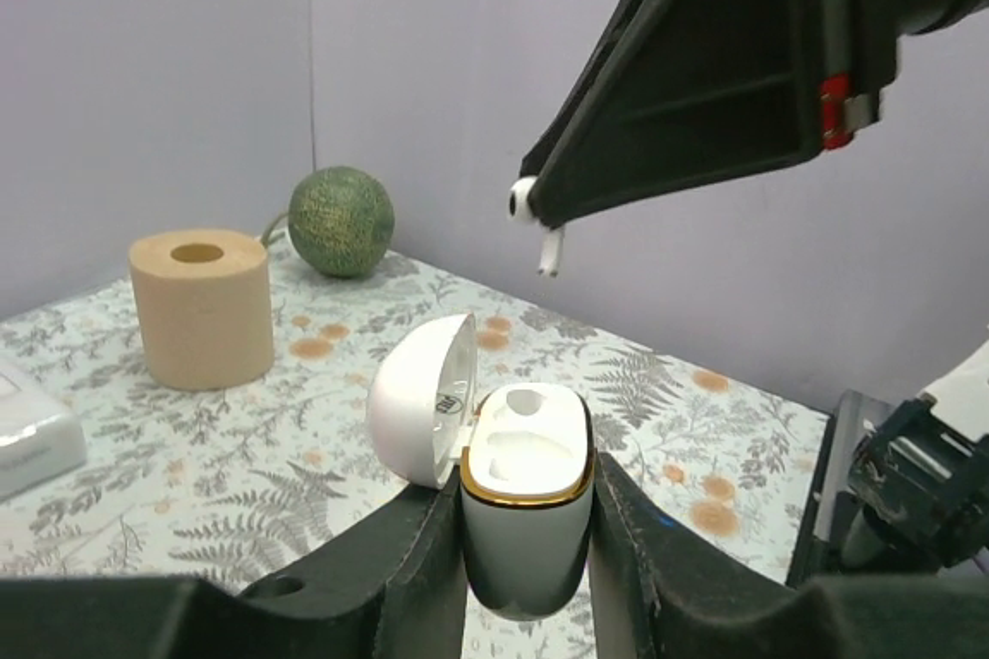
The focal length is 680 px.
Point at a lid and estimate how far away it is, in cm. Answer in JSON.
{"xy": [421, 393], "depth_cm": 10.5}
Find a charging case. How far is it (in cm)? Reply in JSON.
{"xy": [521, 452], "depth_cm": 11.8}
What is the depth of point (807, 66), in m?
0.178
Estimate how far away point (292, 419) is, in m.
0.561
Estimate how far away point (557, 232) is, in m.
0.208
